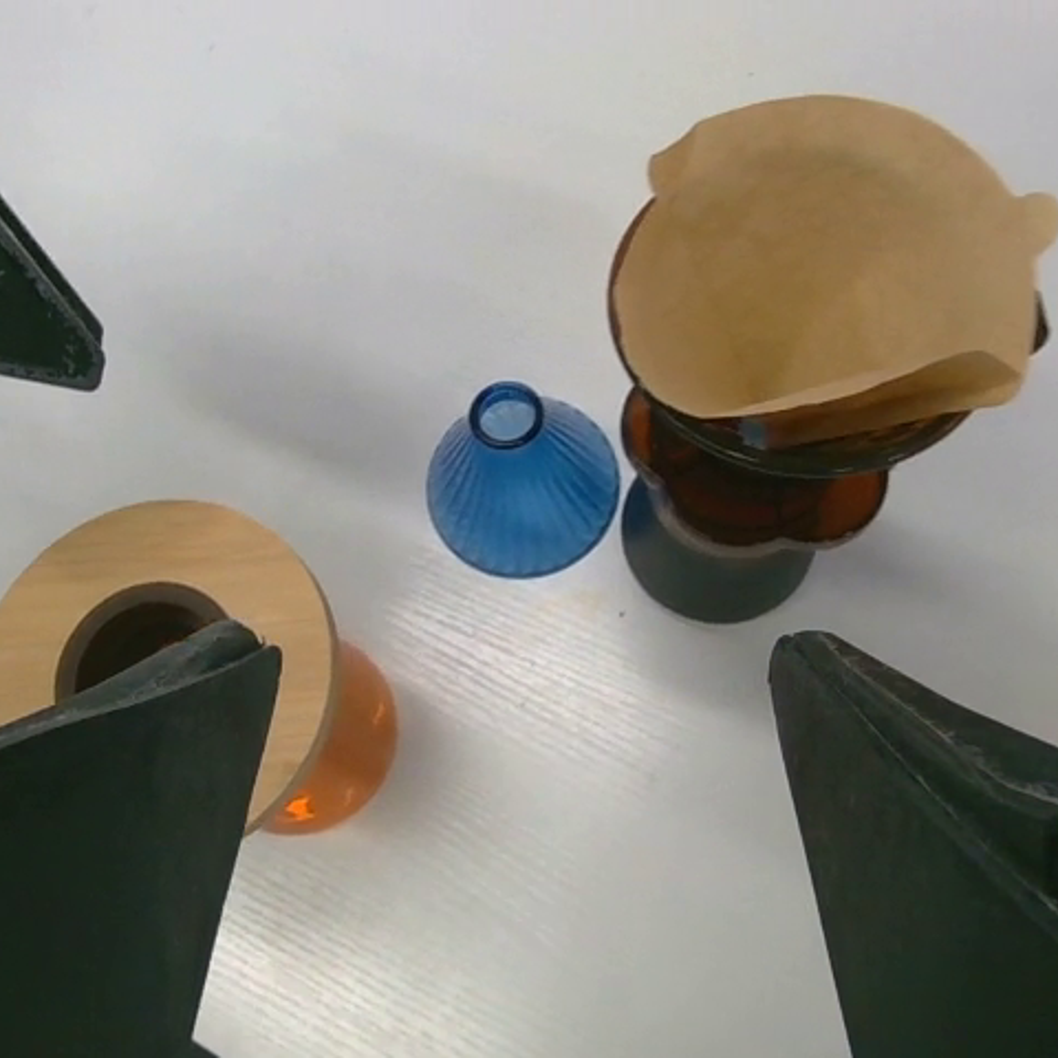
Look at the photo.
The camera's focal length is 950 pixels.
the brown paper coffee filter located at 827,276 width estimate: 4.0 in
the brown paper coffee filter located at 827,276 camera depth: 11.3 in
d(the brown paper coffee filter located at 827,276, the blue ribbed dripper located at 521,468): 6.7 in
